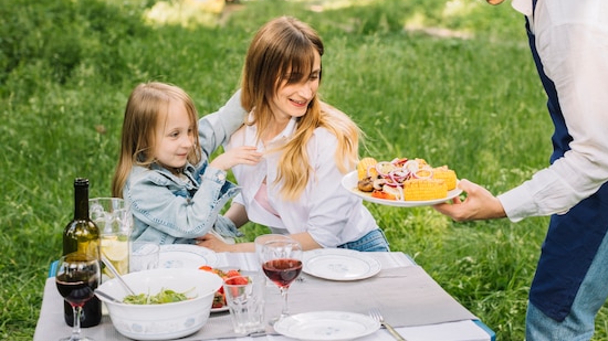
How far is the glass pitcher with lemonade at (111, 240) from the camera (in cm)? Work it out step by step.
Edges: (105, 197), (127, 273)
Physical size: about 23.1 cm
Apparent size = sqrt((127 - 105)^2 + (273 - 197)^2) = 79 px
Focal length: about 780 px
Distance from the camera = focal length * physical size / apparent size = 780 * 23.1 / 79 = 228.1 cm
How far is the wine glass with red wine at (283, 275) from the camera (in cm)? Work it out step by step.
Edges: (263, 241), (288, 315)
Physical size: about 21.1 cm
Apparent size = sqrt((288 - 263)^2 + (315 - 241)^2) = 78 px
Distance from the camera = focal length * physical size / apparent size = 780 * 21.1 / 78 = 211.0 cm
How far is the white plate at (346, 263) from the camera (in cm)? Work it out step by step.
Edges: (302, 265), (381, 265)
Physical size: about 25.7 cm
Apparent size = 381 - 302 = 79 px
Distance from the camera = focal length * physical size / apparent size = 780 * 25.7 / 79 = 253.7 cm
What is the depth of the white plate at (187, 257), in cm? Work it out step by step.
Edges: (158, 256), (217, 256)
Physical size: about 19.4 cm
Apparent size = 217 - 158 = 59 px
Distance from the camera = focal length * physical size / apparent size = 780 * 19.4 / 59 = 256.5 cm
